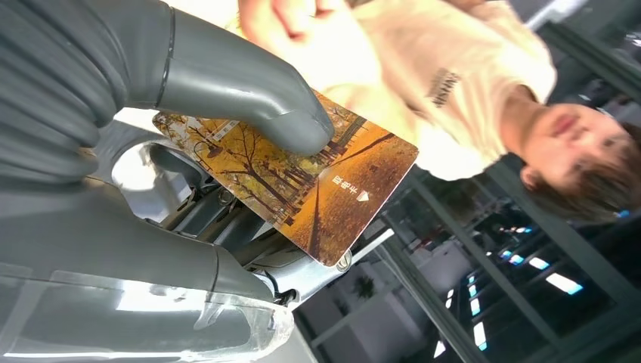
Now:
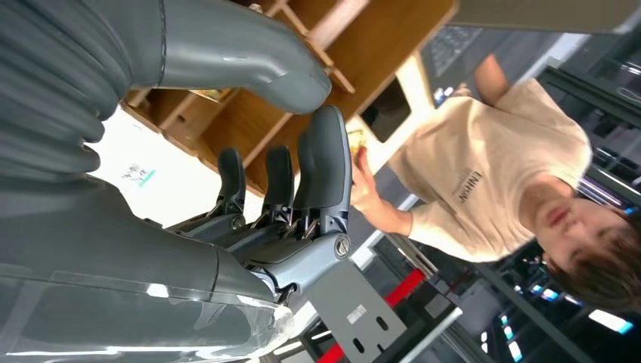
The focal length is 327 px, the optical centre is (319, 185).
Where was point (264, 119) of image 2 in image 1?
out of view
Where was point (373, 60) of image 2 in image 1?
out of view
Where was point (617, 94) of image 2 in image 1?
[617, 60]
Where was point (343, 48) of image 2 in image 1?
out of view
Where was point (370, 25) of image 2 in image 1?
out of view
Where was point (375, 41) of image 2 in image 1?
out of view
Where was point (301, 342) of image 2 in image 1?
hidden
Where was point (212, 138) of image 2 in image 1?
out of view
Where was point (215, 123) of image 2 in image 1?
out of view
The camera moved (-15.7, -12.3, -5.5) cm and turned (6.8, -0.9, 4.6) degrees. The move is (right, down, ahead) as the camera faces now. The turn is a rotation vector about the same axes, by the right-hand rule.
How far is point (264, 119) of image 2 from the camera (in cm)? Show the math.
Same point in image 1: out of view, so can't triangulate
Depth ≈ 21.1 cm
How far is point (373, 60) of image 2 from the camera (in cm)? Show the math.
Same point in image 1: out of view, so can't triangulate
Depth ≈ 22.2 cm
